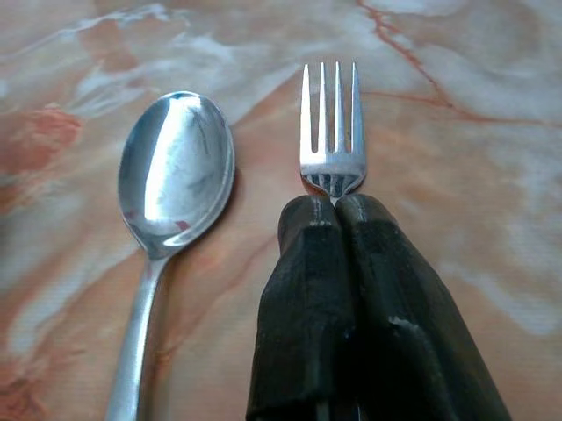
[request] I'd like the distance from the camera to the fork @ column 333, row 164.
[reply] approx. 13.1 centimeters
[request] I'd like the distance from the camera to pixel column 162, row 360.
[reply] approx. 9.8 centimeters
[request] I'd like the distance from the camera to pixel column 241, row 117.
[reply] approx. 15.0 centimeters
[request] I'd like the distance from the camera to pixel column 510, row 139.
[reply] approx. 12.9 centimeters
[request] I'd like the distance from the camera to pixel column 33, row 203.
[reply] approx. 13.6 centimeters
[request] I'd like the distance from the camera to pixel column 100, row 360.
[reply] approx. 9.9 centimeters
